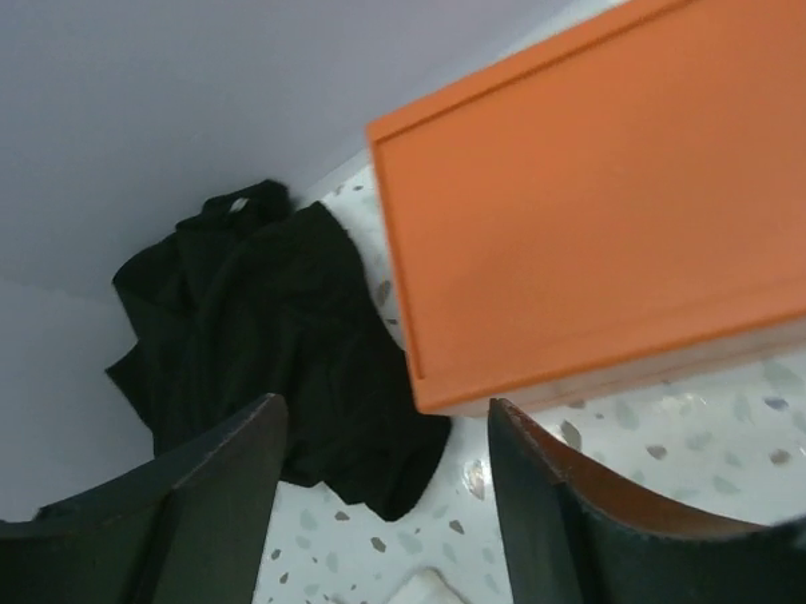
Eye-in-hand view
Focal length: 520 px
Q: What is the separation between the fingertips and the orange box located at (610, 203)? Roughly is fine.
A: Measured at the fingertips, my distance to the orange box is 0.14 metres.
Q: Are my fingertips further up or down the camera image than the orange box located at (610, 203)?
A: The fingertips are further down in the camera image.
